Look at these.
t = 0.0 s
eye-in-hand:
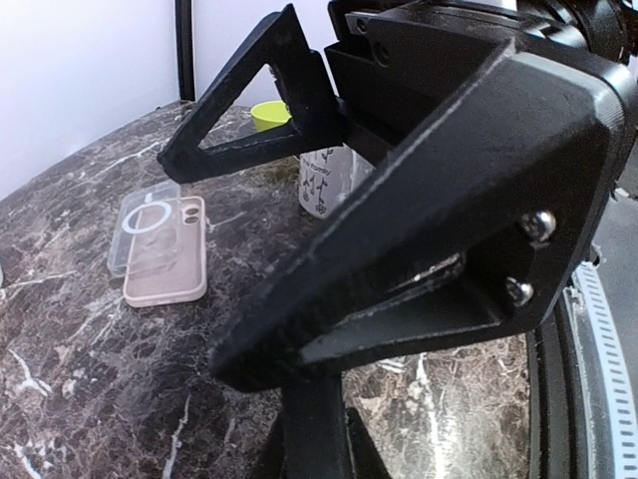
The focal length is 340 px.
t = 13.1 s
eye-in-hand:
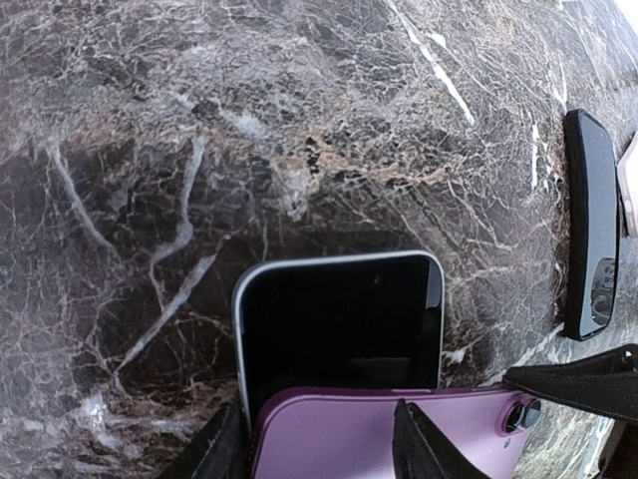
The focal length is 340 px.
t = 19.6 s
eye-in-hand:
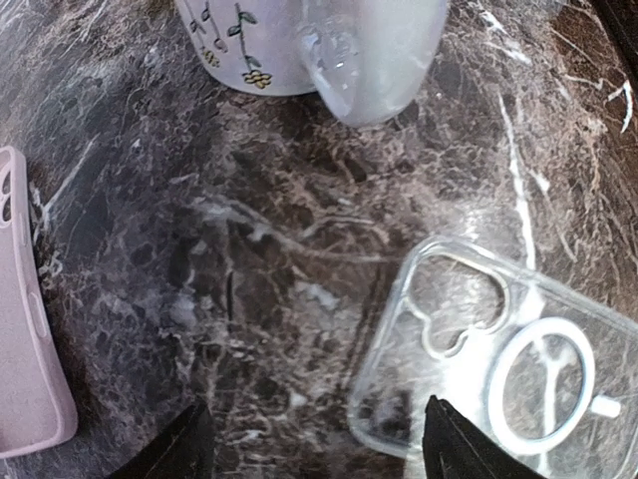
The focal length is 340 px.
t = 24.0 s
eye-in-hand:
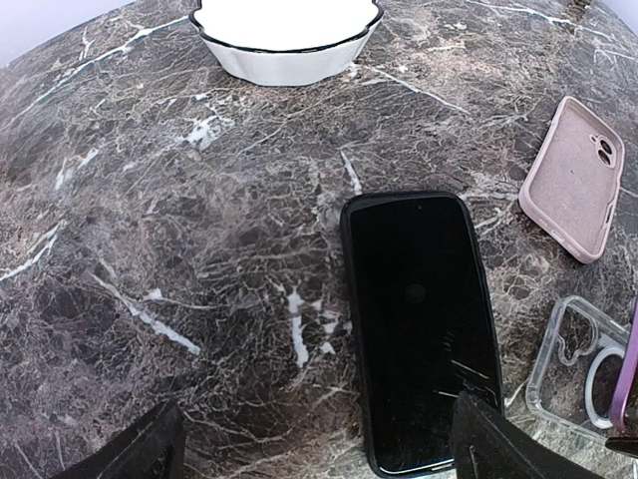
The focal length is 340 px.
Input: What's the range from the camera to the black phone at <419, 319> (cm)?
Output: Around 16.3 cm
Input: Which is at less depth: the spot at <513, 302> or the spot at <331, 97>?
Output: The spot at <513, 302>
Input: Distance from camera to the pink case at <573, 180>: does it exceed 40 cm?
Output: Nope
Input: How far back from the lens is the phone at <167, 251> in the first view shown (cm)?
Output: Around 30.9 cm
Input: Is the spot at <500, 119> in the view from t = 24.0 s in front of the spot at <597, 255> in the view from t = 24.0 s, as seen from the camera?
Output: Nope
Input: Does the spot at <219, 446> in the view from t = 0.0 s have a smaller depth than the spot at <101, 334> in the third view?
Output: Nope
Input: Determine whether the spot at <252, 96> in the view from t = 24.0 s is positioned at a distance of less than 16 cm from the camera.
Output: Nope
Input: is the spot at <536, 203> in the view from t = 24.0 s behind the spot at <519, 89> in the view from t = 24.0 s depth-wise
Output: Nope
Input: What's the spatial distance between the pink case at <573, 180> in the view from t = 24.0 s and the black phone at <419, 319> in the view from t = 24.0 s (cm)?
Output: Around 17.2 cm
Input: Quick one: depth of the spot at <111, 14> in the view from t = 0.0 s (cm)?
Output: Around 48.8 cm
